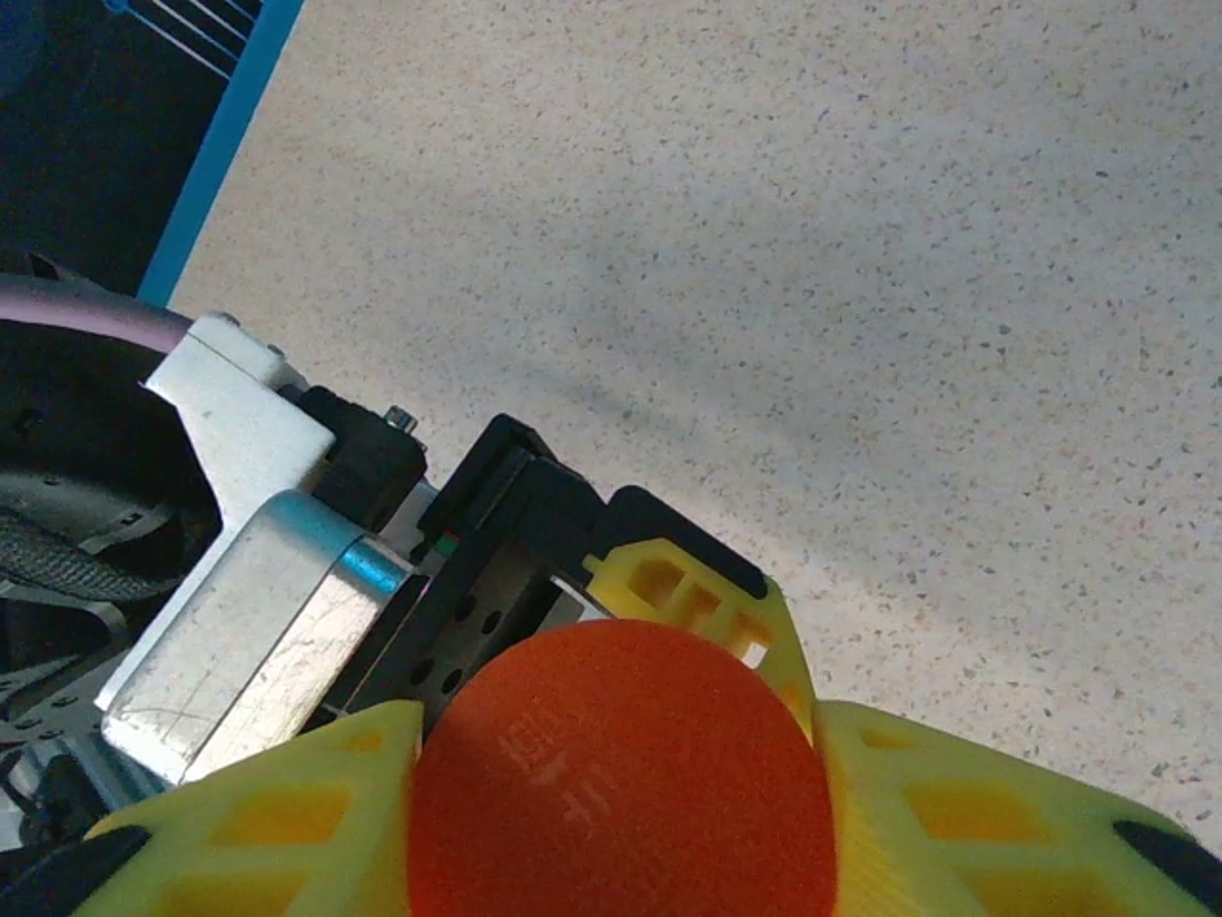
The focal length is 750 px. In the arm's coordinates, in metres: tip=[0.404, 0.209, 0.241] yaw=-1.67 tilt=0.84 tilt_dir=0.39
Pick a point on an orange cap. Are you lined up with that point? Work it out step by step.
Orange cap: pixel (617, 772)
Spot straight below the gripper: (624, 743)
Error right in the image ~ 0.007 m
Error up in the image ~ -0.001 m
Image right, in the arm's axes = (cos(yaw), sin(yaw)) = (cos(-1.67), sin(-1.67)) = (-0.099, -0.995)
Image up, in the arm's axes = (-sin(yaw), cos(yaw)) = (0.995, -0.099)
Move = error right * image right + error up * image up = 0.007 * (-0.099, -0.995) + (-0.001) * (0.995, -0.099) = (-0.002, -0.007) m
Target = tip + move = (0.404, 0.209) + (-0.002, -0.007) = (0.402, 0.202) m
Length of the move = sqrt((-0.002)**2 + (-0.007)**2) = 0.007 m
Lined up (within 0.02 m)? 0.007 < 0.02, so yes
